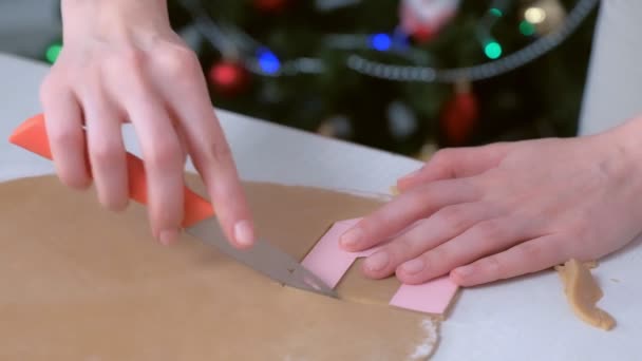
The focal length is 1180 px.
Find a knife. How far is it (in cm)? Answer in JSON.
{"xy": [193, 219], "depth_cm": 59.0}
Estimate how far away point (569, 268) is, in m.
0.628
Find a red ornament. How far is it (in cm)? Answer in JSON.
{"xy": [459, 116], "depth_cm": 113.2}
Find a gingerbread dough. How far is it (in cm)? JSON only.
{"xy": [584, 293], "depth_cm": 61.7}
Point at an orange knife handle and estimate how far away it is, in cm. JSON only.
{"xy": [134, 169], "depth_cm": 57.9}
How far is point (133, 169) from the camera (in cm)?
57.9
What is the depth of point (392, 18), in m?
1.104
